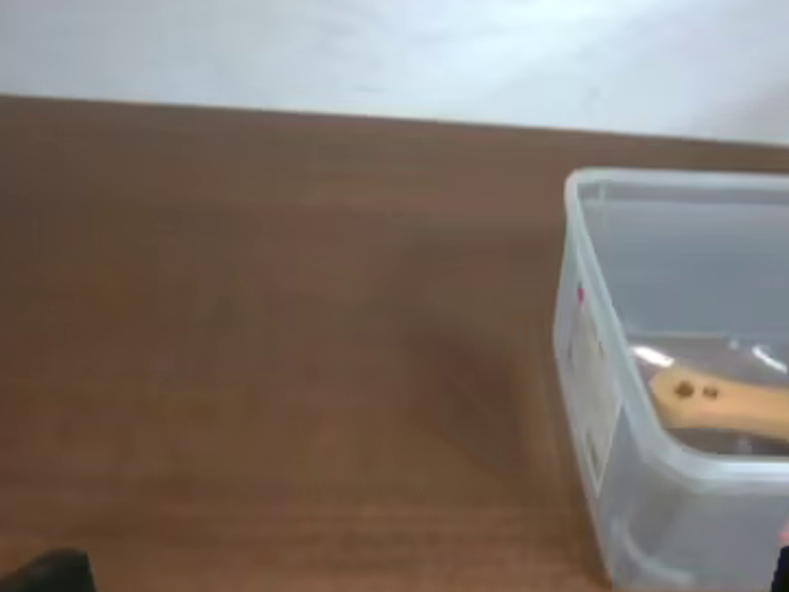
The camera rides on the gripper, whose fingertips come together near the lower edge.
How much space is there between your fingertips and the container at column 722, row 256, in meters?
0.328 m

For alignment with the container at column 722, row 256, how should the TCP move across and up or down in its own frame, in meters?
right 0.150 m; down 0.057 m

